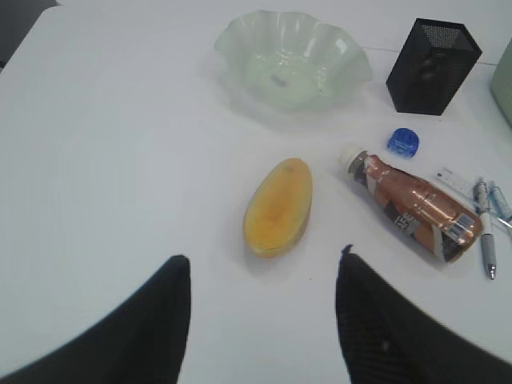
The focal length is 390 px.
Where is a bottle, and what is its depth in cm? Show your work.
Pixel: (433, 218)
Edge pixels: (346, 152), (470, 246)
Apparent size = √((470 − 346)² + (246 − 152)²) = 156 px
Actual size ≈ 15.8 cm
Depth = focal length × actual size / apparent size = 390 × 15.8 / 156 = 39.5 cm
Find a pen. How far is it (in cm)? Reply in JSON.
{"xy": [481, 194], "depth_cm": 49.0}
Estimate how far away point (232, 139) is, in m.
0.498
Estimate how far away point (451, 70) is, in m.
0.528
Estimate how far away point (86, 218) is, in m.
0.398
